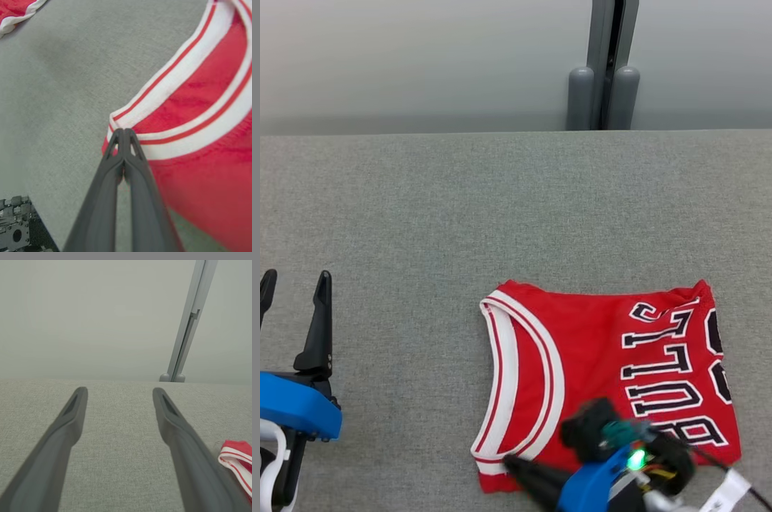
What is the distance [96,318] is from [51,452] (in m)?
0.57

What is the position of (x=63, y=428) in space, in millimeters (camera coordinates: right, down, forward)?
(-28, 19, 75)

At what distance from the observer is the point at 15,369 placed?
65.0 cm

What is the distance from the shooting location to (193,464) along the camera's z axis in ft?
0.20

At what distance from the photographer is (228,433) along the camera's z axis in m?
0.27

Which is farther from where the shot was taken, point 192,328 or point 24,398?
point 192,328

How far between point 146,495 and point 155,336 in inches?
21.23

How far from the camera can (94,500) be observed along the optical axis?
17.7 centimetres

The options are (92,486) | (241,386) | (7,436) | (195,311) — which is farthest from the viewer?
(195,311)

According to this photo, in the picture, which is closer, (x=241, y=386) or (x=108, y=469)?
(x=108, y=469)

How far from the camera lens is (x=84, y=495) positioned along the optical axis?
180mm

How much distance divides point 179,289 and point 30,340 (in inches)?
21.26

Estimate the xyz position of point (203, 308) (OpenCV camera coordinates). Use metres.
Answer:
(0.269, -0.269, 0.583)

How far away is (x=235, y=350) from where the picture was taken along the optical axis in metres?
0.68

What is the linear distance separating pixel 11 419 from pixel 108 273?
0.48 m

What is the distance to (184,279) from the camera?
1.728 feet

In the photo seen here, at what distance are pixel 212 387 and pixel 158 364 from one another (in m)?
0.29

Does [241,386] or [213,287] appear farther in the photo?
[213,287]

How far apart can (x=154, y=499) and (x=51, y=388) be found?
10.84 inches

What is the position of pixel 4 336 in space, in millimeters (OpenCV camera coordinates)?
(-425, -174, 577)

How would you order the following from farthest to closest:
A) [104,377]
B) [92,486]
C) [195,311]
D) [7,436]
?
1. [104,377]
2. [195,311]
3. [7,436]
4. [92,486]

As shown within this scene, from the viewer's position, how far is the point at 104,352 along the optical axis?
2.111 feet

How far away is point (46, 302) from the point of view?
0.53 meters
